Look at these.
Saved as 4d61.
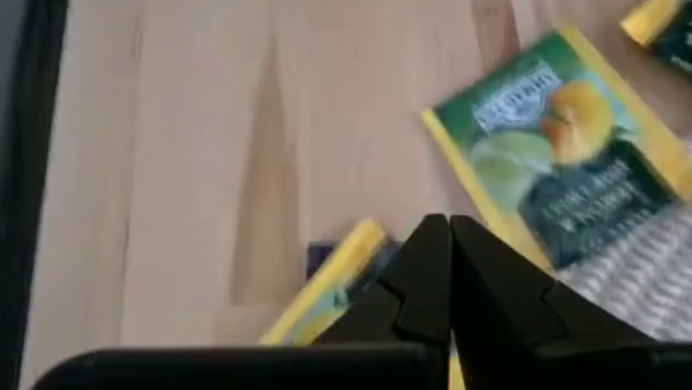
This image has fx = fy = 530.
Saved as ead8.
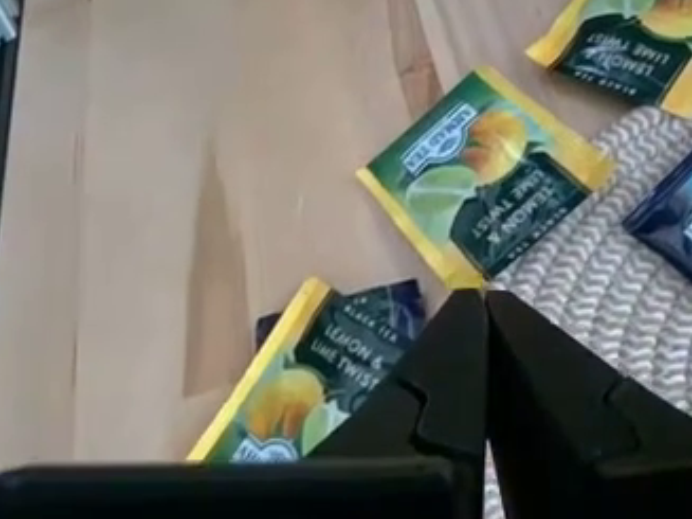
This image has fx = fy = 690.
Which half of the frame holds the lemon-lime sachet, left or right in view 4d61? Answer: Right
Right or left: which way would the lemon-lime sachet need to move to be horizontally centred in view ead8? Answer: Left
